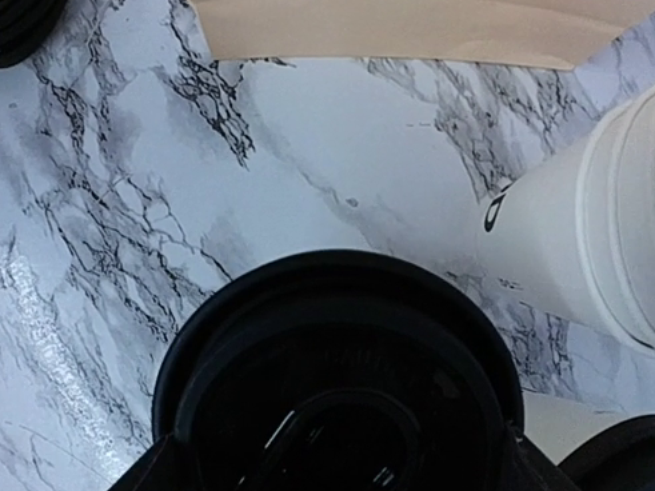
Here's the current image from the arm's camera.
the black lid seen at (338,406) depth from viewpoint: 9.1 centimeters.
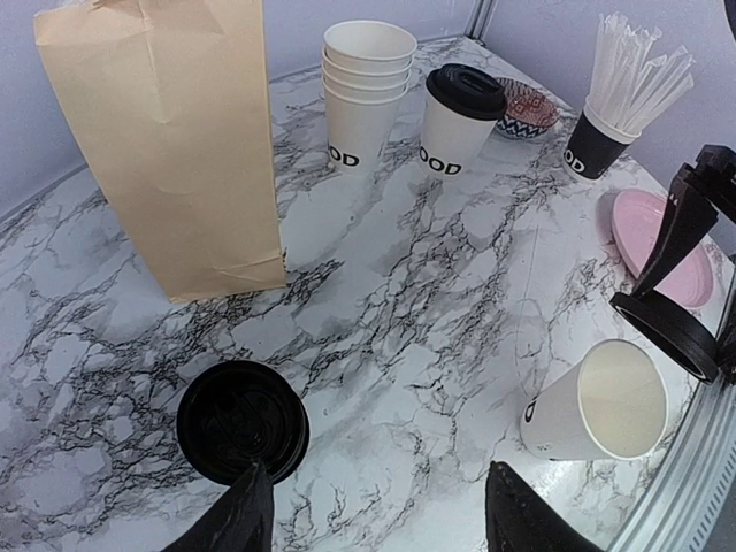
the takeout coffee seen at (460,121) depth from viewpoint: 35.6 centimeters.
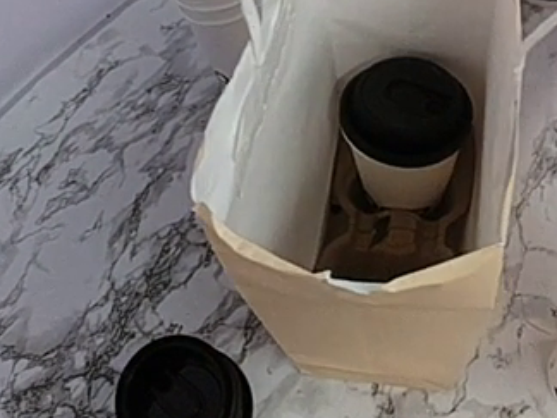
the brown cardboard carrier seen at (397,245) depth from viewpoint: 41.5 centimeters.
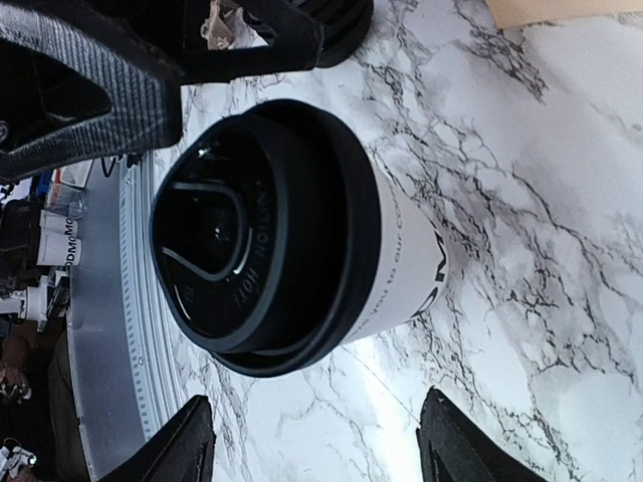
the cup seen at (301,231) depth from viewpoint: 7.9 centimeters.
